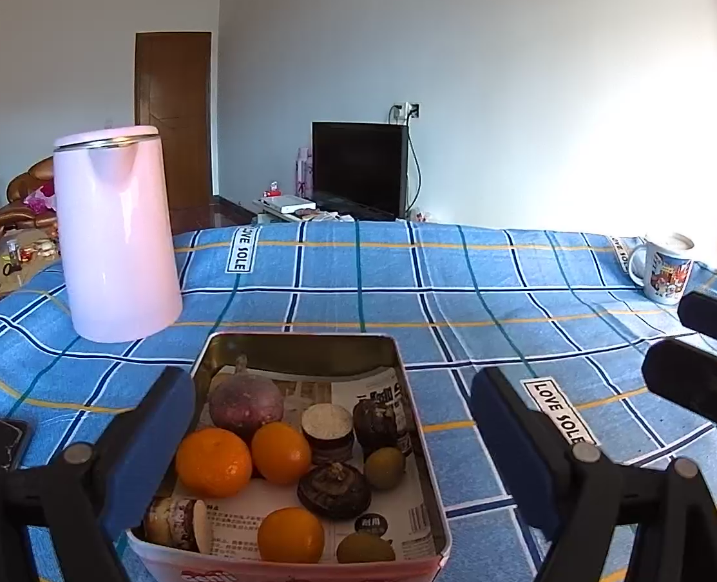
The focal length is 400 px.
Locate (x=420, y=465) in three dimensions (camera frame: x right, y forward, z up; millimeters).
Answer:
(37, 213, -102)

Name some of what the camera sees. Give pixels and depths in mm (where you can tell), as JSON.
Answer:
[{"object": "purple round fruit", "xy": [247, 402], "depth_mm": 235}, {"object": "printed mug", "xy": [663, 270], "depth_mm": 469}, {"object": "tall pink kettle", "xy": [114, 237], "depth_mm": 323}, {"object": "pink tin tray", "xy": [424, 474]}]

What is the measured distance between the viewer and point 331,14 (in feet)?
6.694

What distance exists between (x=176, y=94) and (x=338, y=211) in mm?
2906

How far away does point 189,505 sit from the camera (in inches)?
6.48

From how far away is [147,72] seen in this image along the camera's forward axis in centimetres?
328.6

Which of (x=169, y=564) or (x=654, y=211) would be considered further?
(x=654, y=211)

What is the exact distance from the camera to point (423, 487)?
0.210m

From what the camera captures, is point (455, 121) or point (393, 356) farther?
point (455, 121)

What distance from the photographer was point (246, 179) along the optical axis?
11.769ft

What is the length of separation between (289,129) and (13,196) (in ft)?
8.759

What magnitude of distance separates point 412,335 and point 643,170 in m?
1.173

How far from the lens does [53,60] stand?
2530mm

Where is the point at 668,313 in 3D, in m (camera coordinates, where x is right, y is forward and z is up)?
(0.469, 0.458, -0.043)

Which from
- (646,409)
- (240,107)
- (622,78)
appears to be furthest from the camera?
(240,107)

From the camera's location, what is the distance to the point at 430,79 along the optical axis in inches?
64.14

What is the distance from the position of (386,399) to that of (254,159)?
347.3 centimetres

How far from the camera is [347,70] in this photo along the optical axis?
81.36 inches
